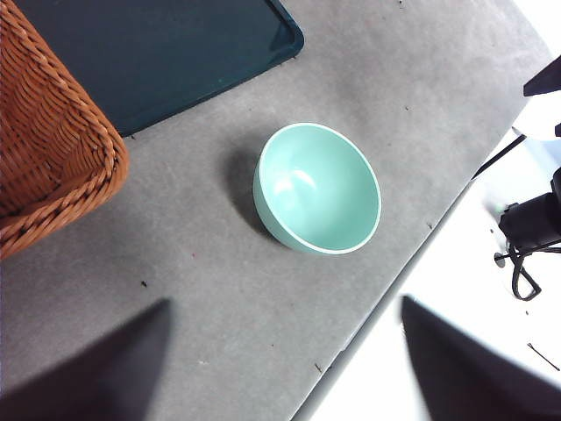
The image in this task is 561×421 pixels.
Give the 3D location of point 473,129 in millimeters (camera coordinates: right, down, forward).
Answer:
(267, -117, 572)

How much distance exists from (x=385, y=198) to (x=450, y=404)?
36.6 cm

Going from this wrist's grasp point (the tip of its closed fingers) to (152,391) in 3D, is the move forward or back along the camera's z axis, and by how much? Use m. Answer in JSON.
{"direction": "back", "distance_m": 0.018}

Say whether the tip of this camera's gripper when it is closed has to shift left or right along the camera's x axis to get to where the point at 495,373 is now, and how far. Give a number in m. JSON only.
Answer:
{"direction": "right", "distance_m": 0.040}

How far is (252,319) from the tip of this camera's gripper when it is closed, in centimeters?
21.2

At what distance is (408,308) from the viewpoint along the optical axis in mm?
115

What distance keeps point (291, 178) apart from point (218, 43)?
6.14 inches

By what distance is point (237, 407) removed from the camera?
0.297 meters

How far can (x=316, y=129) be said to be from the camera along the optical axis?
14.20 inches

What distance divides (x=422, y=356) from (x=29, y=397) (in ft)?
0.286

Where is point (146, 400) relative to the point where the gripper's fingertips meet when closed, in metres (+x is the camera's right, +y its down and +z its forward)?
(-0.038, 0.020, -0.018)

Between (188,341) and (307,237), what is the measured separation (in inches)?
5.37

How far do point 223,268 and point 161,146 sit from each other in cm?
11.7

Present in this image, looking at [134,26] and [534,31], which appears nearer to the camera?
[134,26]

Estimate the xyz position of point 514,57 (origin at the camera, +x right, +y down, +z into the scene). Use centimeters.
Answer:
(40.5, -27.5, 71.4)

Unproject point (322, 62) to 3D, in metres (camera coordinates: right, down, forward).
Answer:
(0.041, -0.176, 0.472)

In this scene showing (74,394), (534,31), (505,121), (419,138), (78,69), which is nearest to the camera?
(74,394)

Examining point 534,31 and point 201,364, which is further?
point 534,31

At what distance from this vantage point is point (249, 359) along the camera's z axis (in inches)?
12.33

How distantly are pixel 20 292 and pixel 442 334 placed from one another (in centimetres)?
26.7

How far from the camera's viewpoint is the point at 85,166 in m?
0.265

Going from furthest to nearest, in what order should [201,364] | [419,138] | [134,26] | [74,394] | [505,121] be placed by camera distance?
[505,121]
[419,138]
[134,26]
[201,364]
[74,394]

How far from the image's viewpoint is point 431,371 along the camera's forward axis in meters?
0.098

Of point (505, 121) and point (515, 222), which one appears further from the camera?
point (505, 121)

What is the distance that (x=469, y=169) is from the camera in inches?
21.00

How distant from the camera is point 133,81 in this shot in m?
0.344

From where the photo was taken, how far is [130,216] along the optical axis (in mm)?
308
